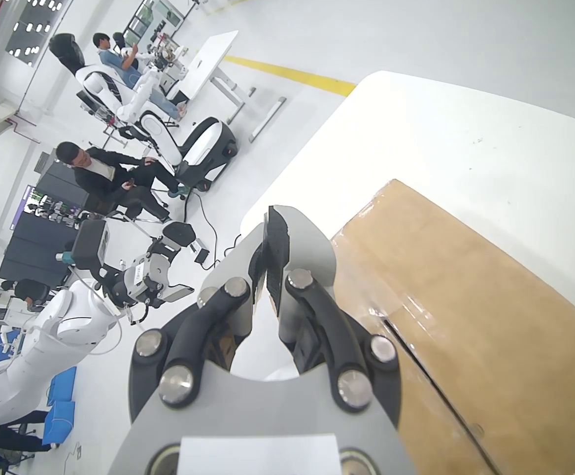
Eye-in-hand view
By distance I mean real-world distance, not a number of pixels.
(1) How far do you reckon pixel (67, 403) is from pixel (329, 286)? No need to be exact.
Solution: roughly 4.18 meters
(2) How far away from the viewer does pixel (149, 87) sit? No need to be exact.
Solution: Roughly 1.46 meters from the viewpoint.
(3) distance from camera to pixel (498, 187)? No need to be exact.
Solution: I'd say 0.36 meters.
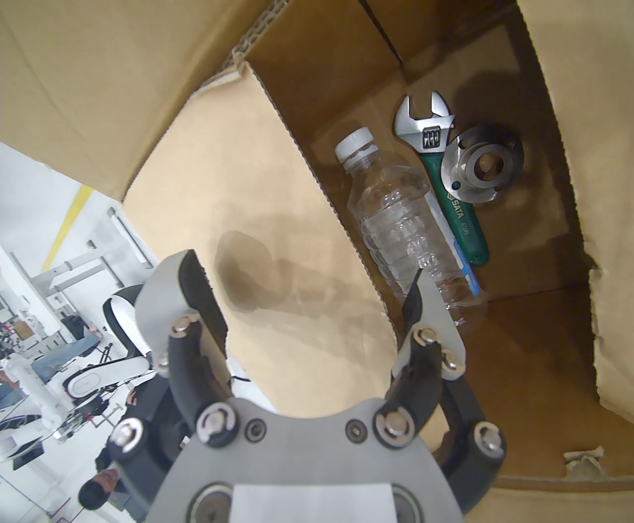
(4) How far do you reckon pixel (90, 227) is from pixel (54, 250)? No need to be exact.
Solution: roughly 1.19 meters
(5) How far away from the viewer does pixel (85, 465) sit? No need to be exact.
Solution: Roughly 4.32 meters from the viewpoint.
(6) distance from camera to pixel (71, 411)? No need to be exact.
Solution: I'd say 1.20 meters.
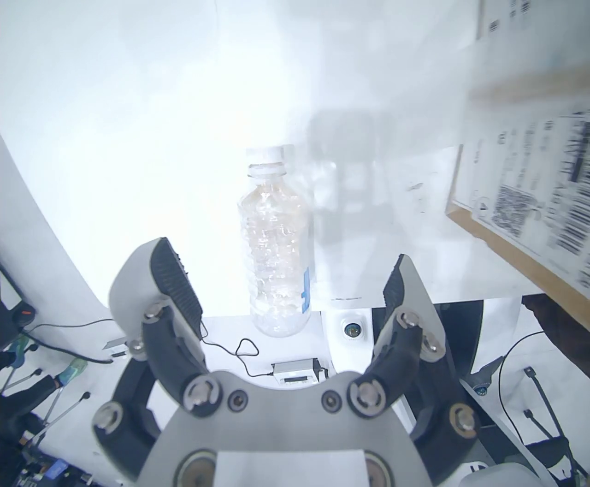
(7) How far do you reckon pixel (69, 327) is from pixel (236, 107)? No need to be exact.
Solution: roughly 1.94 meters
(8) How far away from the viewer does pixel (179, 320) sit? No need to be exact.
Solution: Roughly 0.09 meters from the viewpoint.
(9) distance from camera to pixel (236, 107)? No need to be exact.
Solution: I'd say 0.19 meters.
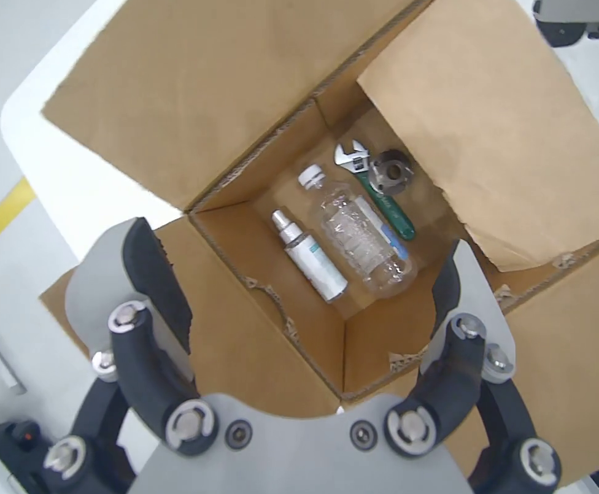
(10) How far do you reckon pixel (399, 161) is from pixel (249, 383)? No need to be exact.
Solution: roughly 0.29 meters
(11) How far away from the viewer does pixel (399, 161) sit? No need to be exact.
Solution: Roughly 0.35 meters from the viewpoint.
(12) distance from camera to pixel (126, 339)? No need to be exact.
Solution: I'd say 0.08 meters.
